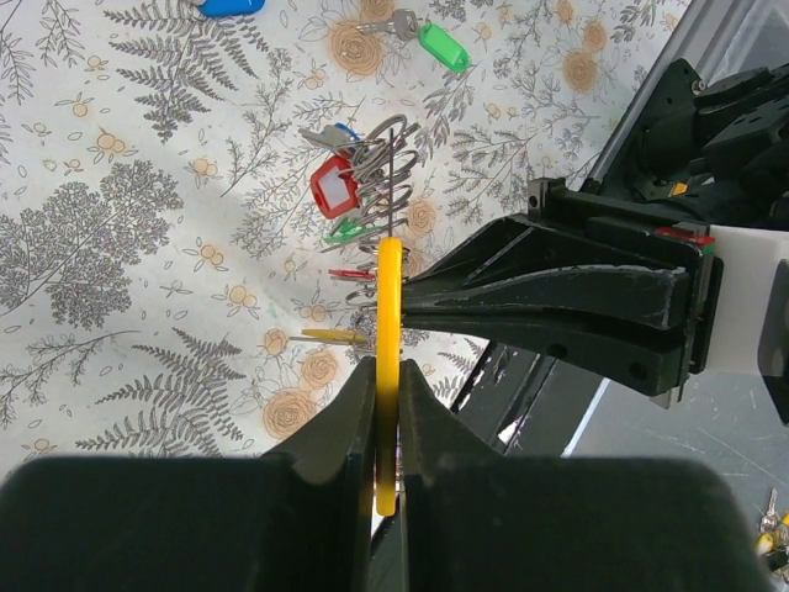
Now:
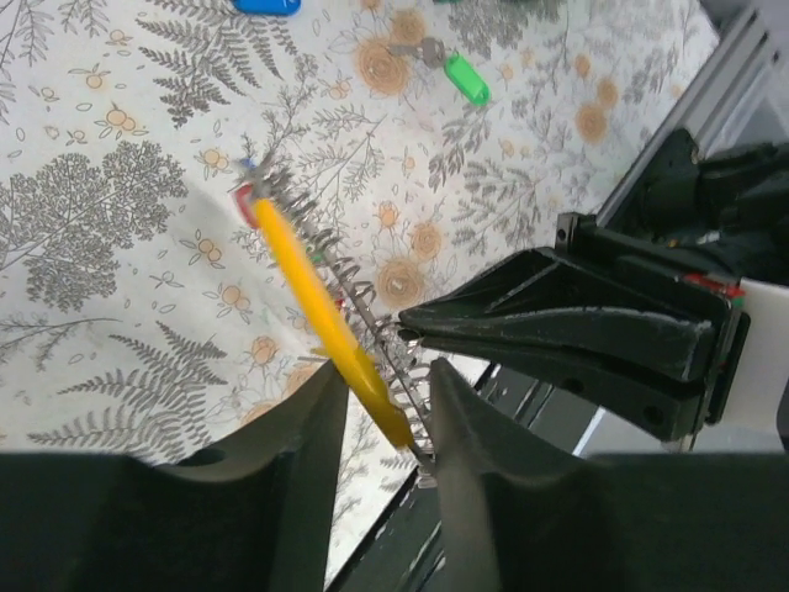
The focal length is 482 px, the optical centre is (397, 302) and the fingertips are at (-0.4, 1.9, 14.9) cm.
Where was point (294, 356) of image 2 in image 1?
[305, 344]
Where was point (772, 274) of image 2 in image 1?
[743, 219]
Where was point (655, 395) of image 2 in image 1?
[637, 351]
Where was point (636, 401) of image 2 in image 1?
[620, 359]
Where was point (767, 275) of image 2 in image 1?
[738, 221]
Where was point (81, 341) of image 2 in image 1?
[108, 354]
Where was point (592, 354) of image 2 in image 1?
[573, 315]
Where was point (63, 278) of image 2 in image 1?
[82, 299]
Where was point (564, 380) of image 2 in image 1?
[548, 347]
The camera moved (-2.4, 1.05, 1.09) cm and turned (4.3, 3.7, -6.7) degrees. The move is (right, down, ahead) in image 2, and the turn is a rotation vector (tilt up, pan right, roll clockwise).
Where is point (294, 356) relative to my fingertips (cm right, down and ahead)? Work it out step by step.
In image 1: (305, 344)
Lens distortion: small
Without the rotation = (305, 344) rotated by (-4.3, -3.7, 6.7) degrees = (265, 368)
Shift in x = 265 − 294 = -29 px
Pixels from centre = 265 − 397 = -132 px
Depth = (focal length × move right − pixels from centre × move ahead) / shift = (482 × (-2.4) − (-132) × 1.09) / (-29) = (-1156.8 − (-143.88)) / (-29) = -1012.92 / (-29) = 34.9 cm
Right of the camera = (x − centre x) × depth / focal length = (294 − 397) × 34.9 / 482 = -7.5 cm
Down from the camera = (y − centre y) × depth / focal length = (356 − 302) × 34.9 / 482 = 3.9 cm
From the fingertips = (right, down, depth) − fingertips = (-7.5, 3.9, 34.9) − (-0.4, 1.9, 14.9) = (-7.1, 2.0, 20.0) cm
Between the fingers? no
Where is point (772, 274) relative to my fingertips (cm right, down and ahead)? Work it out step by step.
In image 1: (743, 219)
Lens distortion: small
Without the rotation = (743, 219) rotated by (-4.3, -3.7, 6.7) degrees = (701, 295)
Shift in x = 701 − 772 = -71 px
Pixels from centre = 701 − 397 = 304 px
Depth = (focal length × move right − pixels from centre × move ahead) / shift = (482 × (-2.4) − 304 × 1.09) / (-71) = (-1156.8 − 331.36) / (-71) = -1488.16 / (-71) = 21.0 cm
Right of the camera ≈ 16.6 cm
Down from the camera ≈ -1.2 cm
From the fingertips = (right, down, depth) − fingertips = (16.6, -1.2, 21.0) − (-0.4, 1.9, 14.9) = (17.0, -3.1, 6.1) cm
Between the fingers? no
